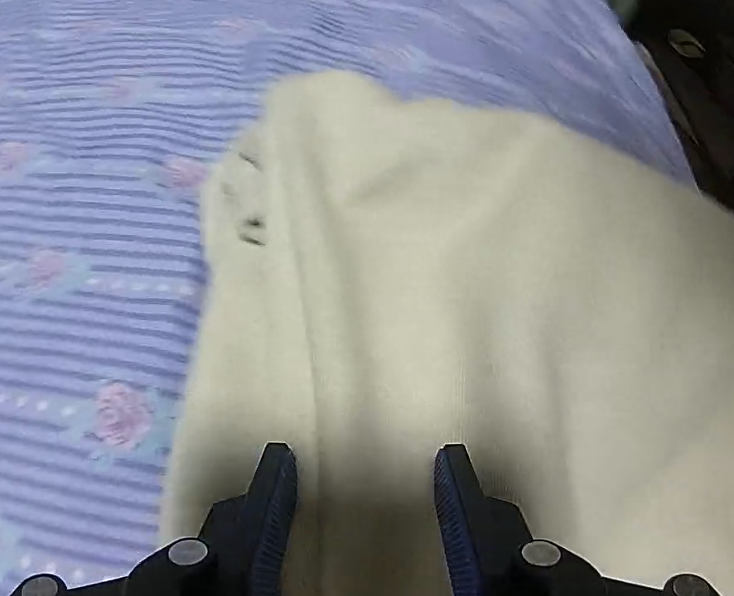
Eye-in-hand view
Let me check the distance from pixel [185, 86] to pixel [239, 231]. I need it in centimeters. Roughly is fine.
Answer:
about 10 centimeters
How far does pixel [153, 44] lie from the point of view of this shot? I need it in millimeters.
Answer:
about 207 millimeters
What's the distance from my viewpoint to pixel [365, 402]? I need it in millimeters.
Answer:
about 122 millimeters
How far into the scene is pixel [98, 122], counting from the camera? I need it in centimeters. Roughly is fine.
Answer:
about 18 centimeters
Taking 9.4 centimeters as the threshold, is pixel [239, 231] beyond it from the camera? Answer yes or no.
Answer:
yes
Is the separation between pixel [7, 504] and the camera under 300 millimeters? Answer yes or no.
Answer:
yes
